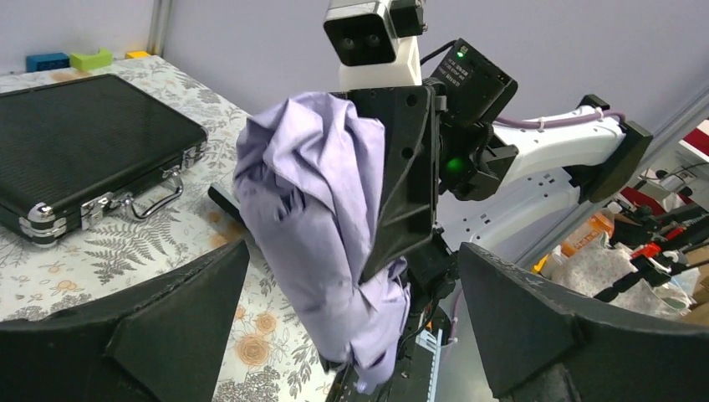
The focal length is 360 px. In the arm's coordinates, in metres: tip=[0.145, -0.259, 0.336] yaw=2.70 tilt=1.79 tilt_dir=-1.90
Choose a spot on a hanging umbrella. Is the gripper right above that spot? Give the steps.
Hanging umbrella: pixel (323, 234)
Going straight down, the gripper lands at: (335, 274)
Error right in the image ≈ -0.014 m
Error up in the image ≈ 0.000 m
Image right, in the arm's axes = (cos(yaw), sin(yaw)) = (cos(2.70), sin(2.70)) = (-0.904, 0.427)
Image up, in the arm's axes = (-sin(yaw), cos(yaw)) = (-0.427, -0.904)
Move = error right × image right + error up × image up = -0.014 × (-0.904, 0.427) + 0.000 × (-0.427, -0.904) = (0.013, -0.006) m
Goal = tip + move = (0.145, -0.259) + (0.013, -0.006) = (0.158, -0.265) m
Distance to move = √(0.013² + (-0.006)²) = 0.014 m
Lined up (within 0.02 m)? 0.014 < 0.02, so yes
